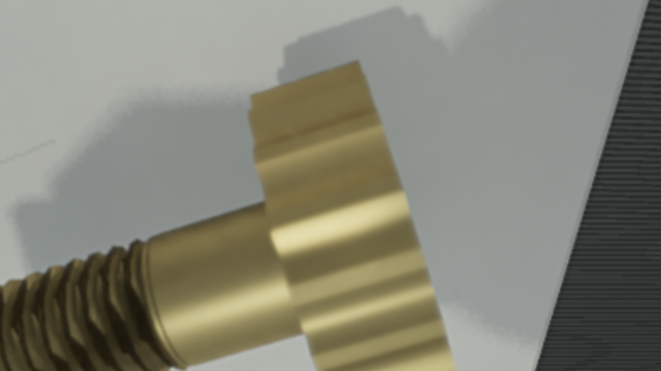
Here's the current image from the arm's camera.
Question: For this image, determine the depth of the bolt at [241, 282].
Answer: ~9.2 cm

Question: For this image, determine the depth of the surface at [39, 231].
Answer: ~12.2 cm

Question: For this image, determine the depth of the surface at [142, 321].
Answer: ~9.3 cm

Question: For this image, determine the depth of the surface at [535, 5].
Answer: ~11.2 cm

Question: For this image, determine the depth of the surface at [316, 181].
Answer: ~8.1 cm

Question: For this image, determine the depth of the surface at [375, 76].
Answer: ~11.5 cm

